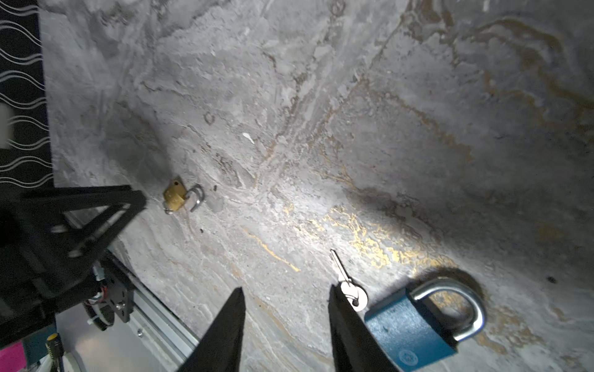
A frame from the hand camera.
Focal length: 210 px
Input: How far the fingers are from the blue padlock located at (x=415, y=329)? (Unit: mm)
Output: The blue padlock located at (x=415, y=329) is 87 mm away.
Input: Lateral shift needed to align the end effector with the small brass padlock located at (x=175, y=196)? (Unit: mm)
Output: For the small brass padlock located at (x=175, y=196): 118 mm to the left.
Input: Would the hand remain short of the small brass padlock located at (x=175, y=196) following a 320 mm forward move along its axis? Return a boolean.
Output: false
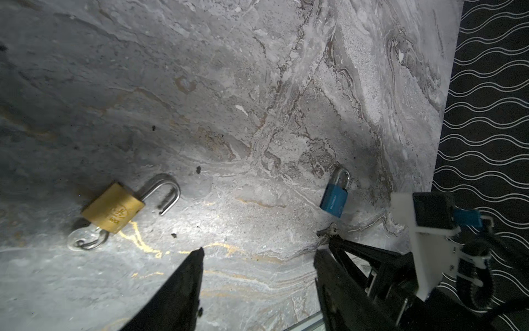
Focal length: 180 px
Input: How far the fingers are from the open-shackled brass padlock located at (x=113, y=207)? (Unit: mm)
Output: The open-shackled brass padlock located at (x=113, y=207) is 98 mm away.
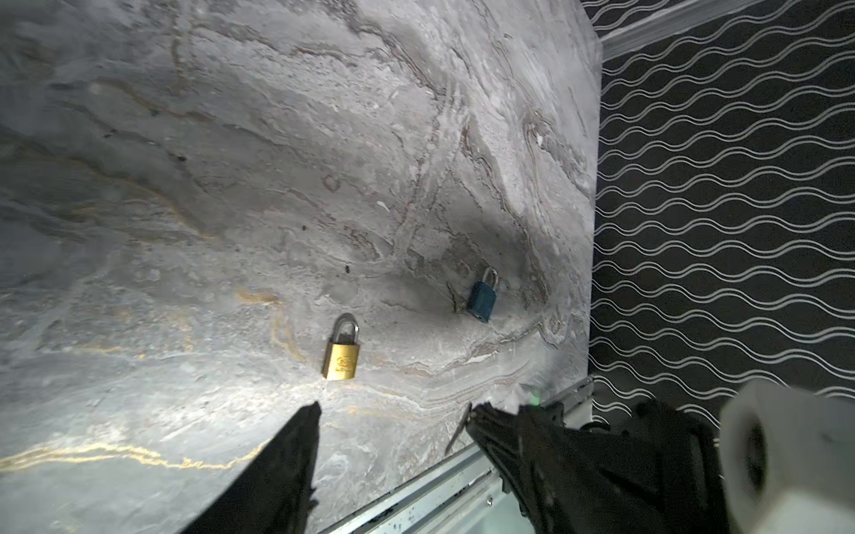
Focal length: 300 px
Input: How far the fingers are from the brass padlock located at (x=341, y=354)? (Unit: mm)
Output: The brass padlock located at (x=341, y=354) is 145 mm away.
